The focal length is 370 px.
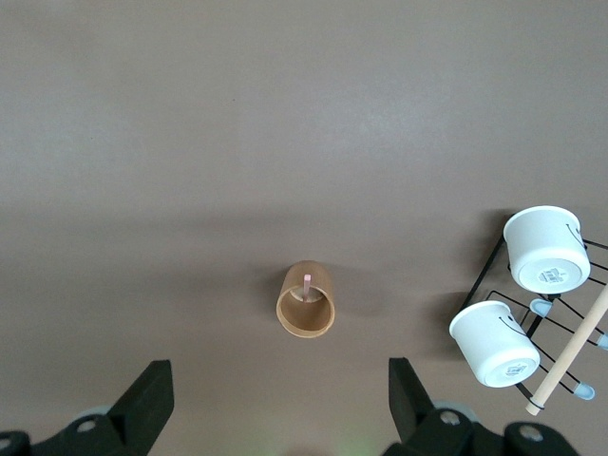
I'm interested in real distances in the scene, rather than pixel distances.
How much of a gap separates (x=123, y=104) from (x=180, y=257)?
267 mm

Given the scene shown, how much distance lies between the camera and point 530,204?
0.597 metres

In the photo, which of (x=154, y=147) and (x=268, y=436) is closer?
(x=154, y=147)

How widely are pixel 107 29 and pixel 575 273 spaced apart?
75.6 centimetres

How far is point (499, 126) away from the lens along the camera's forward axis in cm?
57.6

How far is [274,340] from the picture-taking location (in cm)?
66.0

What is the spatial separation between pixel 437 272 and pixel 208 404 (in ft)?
1.596

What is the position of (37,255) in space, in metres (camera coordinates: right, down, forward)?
(-0.476, 0.045, 0.645)

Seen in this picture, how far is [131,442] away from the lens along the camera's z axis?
11.5cm

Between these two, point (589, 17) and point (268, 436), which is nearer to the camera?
point (589, 17)

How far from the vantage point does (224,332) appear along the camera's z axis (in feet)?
2.167

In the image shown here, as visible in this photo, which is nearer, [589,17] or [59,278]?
[589,17]

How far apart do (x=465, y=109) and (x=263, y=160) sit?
1.077ft

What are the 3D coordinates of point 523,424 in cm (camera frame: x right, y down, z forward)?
(6.0, 5.4, 10.0)

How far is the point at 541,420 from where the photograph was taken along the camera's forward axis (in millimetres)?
671

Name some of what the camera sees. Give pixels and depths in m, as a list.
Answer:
- holder (566,353): 0.464 m

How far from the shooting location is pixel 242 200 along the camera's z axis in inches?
24.19

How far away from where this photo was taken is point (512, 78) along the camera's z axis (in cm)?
56.1
